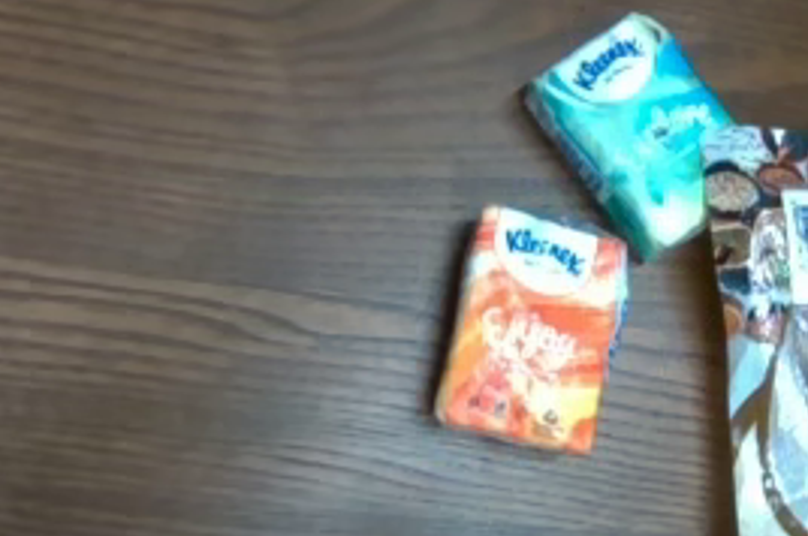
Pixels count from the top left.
Looking at the gripper camera image, is the orange packet at pixel [544, 293] wider than 7.8 cm? (Y/N) N
Considering the gripper fingers open to 14 cm, is the teal packet at pixel [622, 106] narrow enough to fit between them? (Y/N) Y
Identify the direction, left or right, in which the teal packet at pixel [622, 106] must move to be horizontally centred in the picture. left
What is the camera-frame offset (left/right, up/down, forward/back) of the teal packet at pixel [622, 106] relative to the orange packet at pixel [544, 293]? 2.8 cm right, 6.5 cm up, 1.9 cm forward
